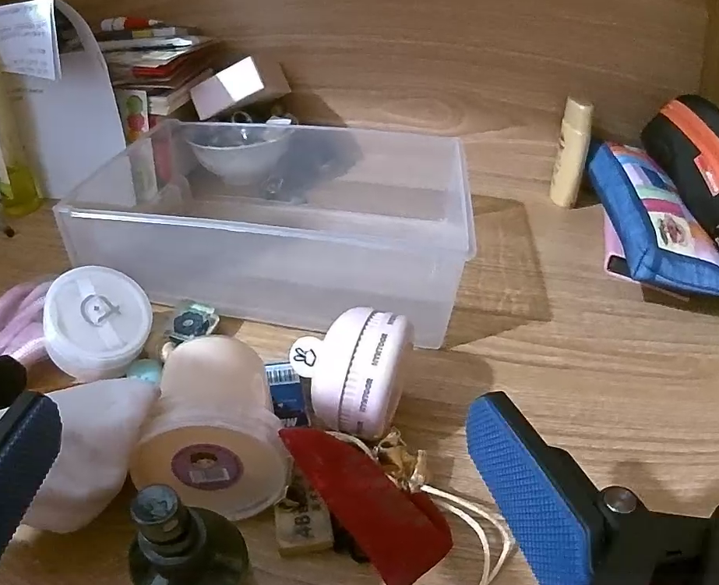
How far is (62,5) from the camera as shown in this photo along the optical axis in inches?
10.43

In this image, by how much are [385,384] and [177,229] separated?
148 mm

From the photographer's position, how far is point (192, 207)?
0.41 metres

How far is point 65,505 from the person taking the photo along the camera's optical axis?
0.15 metres

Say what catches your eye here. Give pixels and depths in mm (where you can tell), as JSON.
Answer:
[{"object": "beige tape roll", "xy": [208, 430], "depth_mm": 166}, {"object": "dark glass bottle", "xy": [185, 554]}]

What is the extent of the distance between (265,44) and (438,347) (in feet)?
1.12

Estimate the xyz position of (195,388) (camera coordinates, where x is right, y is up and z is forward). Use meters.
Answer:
(-0.064, -0.039, 0.182)

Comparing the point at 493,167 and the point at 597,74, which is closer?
the point at 597,74

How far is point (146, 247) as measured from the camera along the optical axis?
27.3 centimetres

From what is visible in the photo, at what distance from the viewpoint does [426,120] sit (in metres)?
0.46

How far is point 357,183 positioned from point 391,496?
10.91 inches

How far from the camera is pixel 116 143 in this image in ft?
1.24

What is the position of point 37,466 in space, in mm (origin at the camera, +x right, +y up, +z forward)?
(-64, -38, 79)

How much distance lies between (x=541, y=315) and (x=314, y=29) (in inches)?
12.94

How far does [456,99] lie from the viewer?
1.434 feet

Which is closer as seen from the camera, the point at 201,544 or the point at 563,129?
the point at 201,544

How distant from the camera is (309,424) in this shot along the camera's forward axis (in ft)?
0.74

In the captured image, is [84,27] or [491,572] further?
[84,27]
